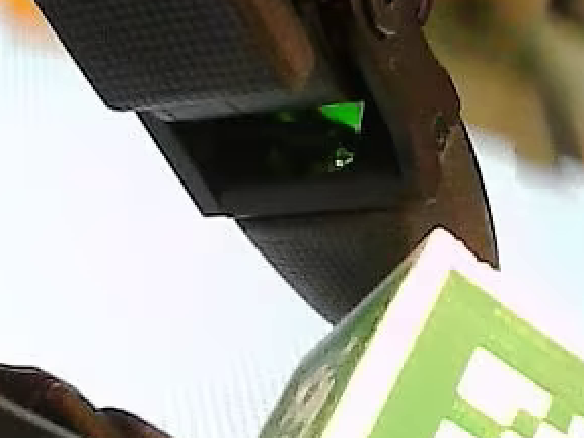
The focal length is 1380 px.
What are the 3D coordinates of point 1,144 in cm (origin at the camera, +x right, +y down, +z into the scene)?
(-9.3, -2.4, 43.4)

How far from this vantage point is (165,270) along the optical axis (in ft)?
1.38

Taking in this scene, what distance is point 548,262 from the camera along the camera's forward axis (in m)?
0.52

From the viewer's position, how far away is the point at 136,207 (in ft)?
1.44

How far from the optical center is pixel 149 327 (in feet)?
1.30

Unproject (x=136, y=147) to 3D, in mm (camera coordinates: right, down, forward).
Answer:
(-53, -24, 467)

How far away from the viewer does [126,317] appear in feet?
1.30

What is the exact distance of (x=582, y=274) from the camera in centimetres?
52.5

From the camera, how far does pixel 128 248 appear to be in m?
0.42

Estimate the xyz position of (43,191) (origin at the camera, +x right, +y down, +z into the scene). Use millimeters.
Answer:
(-77, -9, 424)

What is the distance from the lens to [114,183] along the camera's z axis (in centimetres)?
44.4

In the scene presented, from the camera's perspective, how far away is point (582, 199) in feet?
1.90
